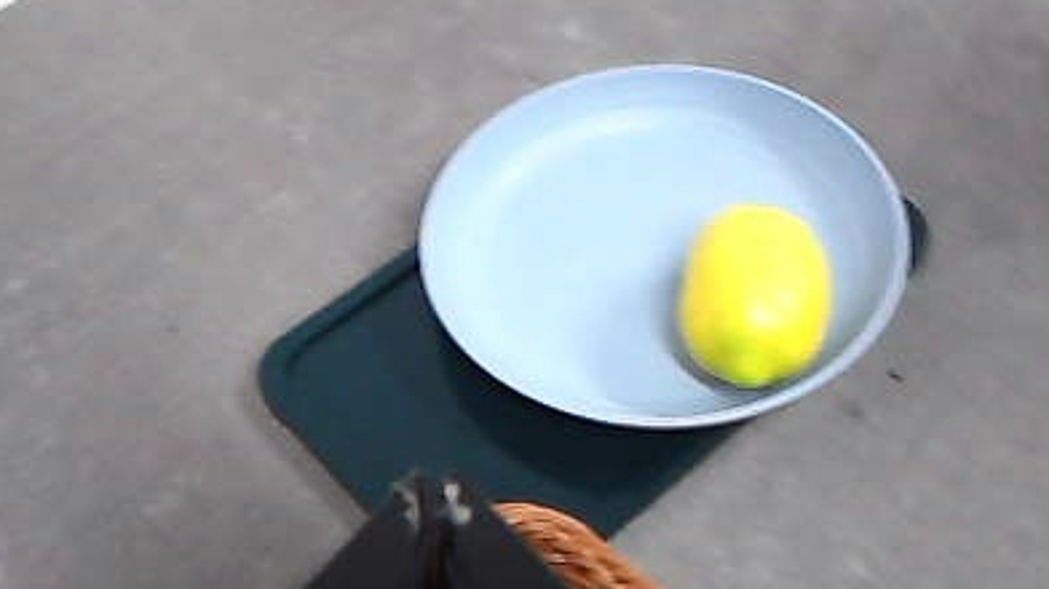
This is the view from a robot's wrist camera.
Claim one: the lemon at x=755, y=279 is bigger than the plate at x=571, y=202. Claim two: the plate at x=571, y=202 is bigger than the lemon. Which claim is true, claim one or claim two?
claim two

When grasped by the same hand, would the lemon stick out less far from the fingers than the plate at x=571, y=202?
yes

Which side of the image, right or left, is farther from the lemon?
left

A puck slides from the lemon horizontally toward the right border of the image. Will it go over the image's central vertical line?
no

